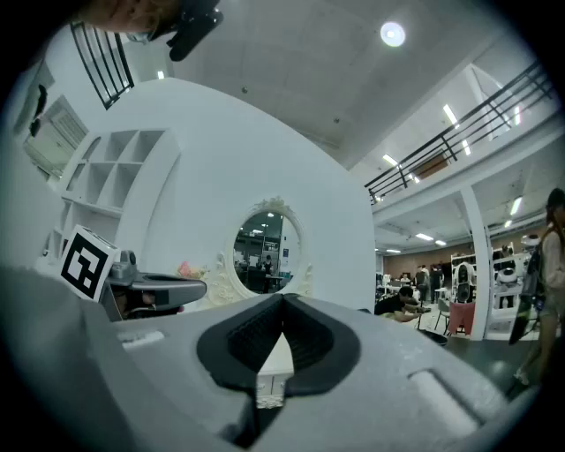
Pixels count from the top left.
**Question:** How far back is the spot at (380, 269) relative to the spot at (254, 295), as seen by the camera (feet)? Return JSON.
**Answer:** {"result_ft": 17.7}

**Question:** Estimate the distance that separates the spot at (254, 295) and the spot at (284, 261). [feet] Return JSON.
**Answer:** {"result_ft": 1.0}

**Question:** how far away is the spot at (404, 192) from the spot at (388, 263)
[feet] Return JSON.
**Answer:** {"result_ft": 17.4}

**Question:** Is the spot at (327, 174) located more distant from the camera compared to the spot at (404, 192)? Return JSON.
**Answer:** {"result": false}

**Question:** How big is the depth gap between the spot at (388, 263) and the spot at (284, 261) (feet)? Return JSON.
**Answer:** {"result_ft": 16.0}

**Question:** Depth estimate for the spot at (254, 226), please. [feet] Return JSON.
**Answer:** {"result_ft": 3.0}

